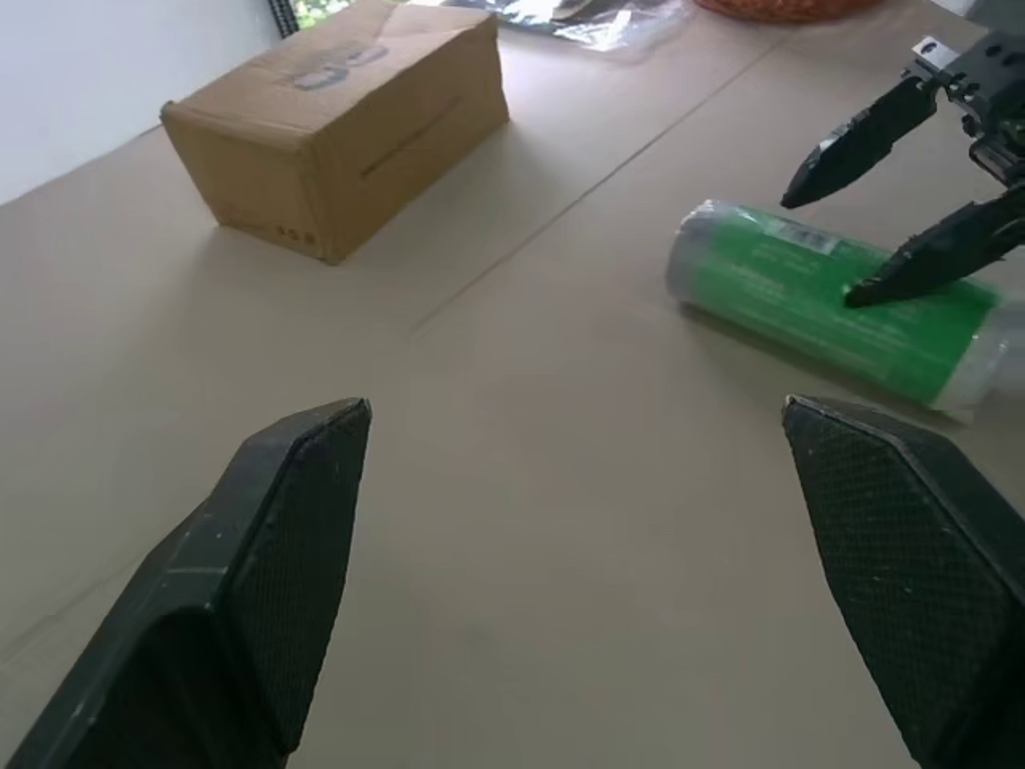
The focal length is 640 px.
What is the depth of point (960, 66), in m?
0.260
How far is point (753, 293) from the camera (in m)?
0.290
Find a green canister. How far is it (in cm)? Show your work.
Pixel: (766, 273)
Edge pixels: (815, 356), (862, 243)
Apparent size = sqrt((862 - 815)**2 + (356 - 243)**2) = 122 px
Physical size ~ 5.3 cm
Depth = focal length * physical size / apparent size = 640 * 5.3 / 122 = 27.8 cm
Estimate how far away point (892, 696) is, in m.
0.072
